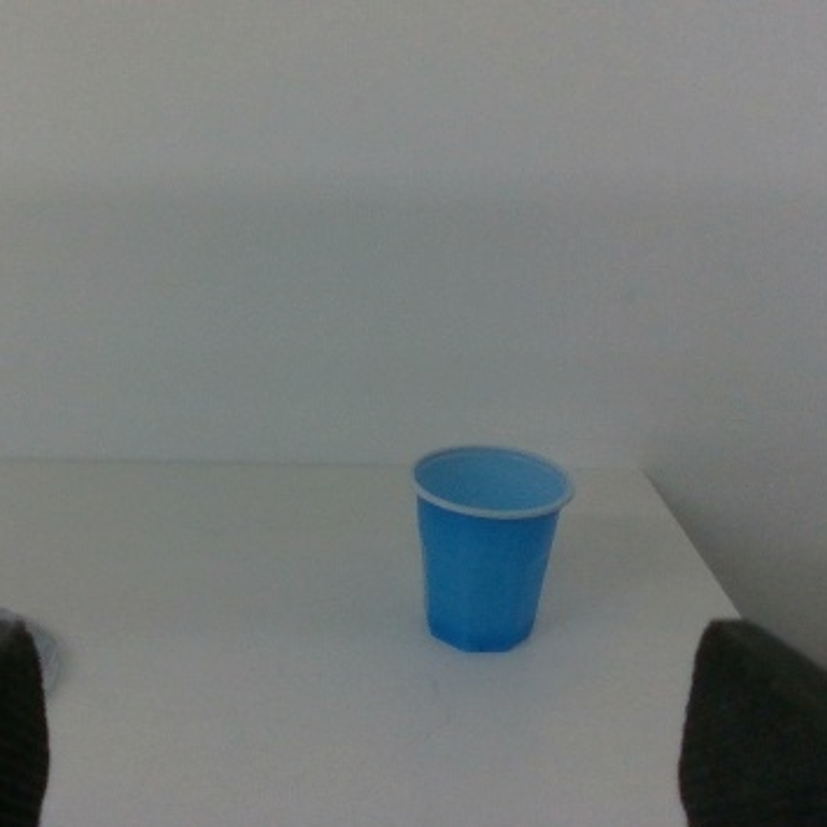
A gripper closing on the cup at (x=495, y=490) needs an opening of about 54 millimetres.
The estimate for the length of the cup at (x=495, y=490) is 93 millimetres.
In camera coordinates, the cup at (x=495, y=490) has a depth of 493 millimetres.
